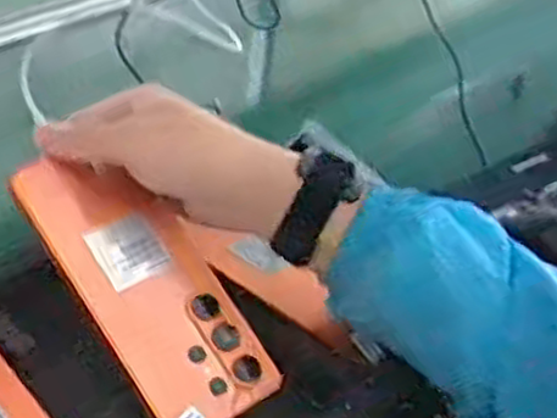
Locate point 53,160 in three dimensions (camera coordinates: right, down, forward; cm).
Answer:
(-12.5, -2.8, 47.9)

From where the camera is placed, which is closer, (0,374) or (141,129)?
(0,374)

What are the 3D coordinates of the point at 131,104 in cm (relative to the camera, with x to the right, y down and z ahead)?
(-8.0, -5.7, 47.6)

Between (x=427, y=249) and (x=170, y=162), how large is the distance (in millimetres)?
142

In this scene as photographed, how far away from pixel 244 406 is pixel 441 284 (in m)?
0.117

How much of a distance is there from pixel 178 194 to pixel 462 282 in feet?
0.506

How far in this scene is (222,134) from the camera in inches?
18.29

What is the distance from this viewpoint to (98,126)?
1.569 feet

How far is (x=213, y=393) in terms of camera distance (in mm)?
445

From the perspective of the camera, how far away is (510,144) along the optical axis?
100.0cm

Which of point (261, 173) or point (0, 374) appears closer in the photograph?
point (0, 374)

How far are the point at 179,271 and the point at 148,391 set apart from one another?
0.071 m

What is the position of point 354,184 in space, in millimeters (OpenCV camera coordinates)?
(37, -12, 450)

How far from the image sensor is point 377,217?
45.8cm

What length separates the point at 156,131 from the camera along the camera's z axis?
1.553 feet

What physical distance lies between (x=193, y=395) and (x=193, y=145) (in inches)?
5.22

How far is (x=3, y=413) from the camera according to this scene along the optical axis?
0.399 meters

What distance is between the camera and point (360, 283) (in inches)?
18.26

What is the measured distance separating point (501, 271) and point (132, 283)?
184 mm

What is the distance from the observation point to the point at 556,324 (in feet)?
1.415
